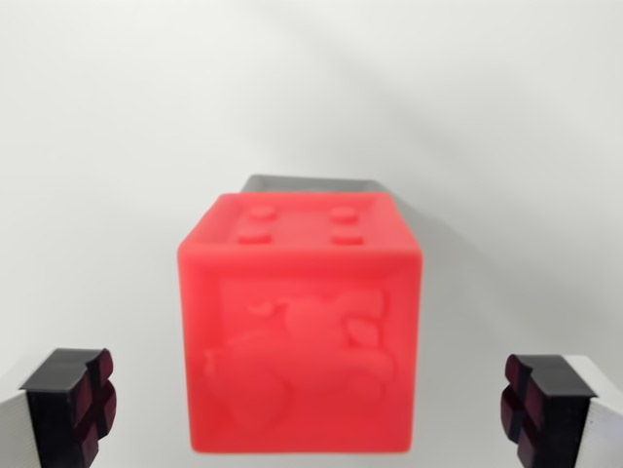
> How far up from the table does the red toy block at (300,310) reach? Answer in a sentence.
It's 10.8 cm tall.
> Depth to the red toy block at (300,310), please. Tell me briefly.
Close to 11.1 cm.
